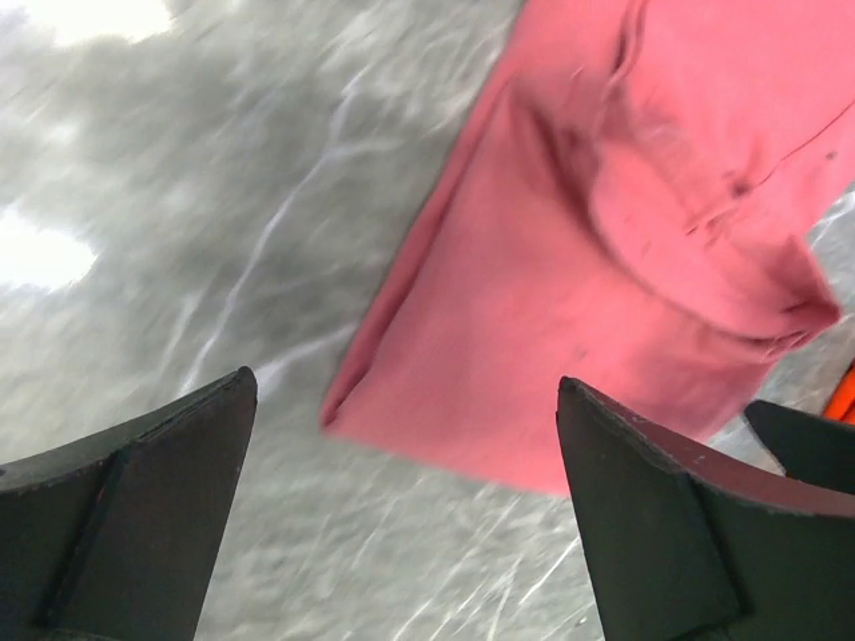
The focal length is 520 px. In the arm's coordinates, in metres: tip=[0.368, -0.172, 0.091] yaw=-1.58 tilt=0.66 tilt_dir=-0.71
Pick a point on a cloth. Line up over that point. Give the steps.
Cloth: at (651, 154)
Spot straight below the gripper: (327, 299)
Error right in the image ≈ 0.145 m
Error up in the image ≈ 0.055 m
Image right, in the arm's axes = (cos(yaw), sin(yaw)) = (cos(-1.58), sin(-1.58)) = (-0.009, -1.000)
Image up, in the arm's axes = (-sin(yaw), cos(yaw)) = (1.000, -0.009)
Move = error right * image right + error up * image up = 0.145 * (-0.009, -1.000) + 0.055 * (1.000, -0.009) = (0.054, -0.145) m
Target = tip + move = (0.368, -0.172) + (0.054, -0.145) = (0.422, -0.317) m
Distance to move = sqrt(0.054^2 + (-0.145)^2) = 0.155 m
Lined up to begin with (within 0.02 m)? 0.155 >= 0.02, so no
